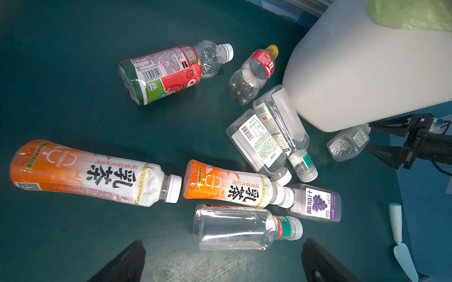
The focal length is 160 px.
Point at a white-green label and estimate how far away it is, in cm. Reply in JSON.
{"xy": [266, 118], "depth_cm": 31.5}
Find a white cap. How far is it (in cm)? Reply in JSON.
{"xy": [175, 184], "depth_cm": 23.2}
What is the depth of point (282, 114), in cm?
30.3
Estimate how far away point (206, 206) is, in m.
0.244
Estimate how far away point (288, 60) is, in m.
0.428
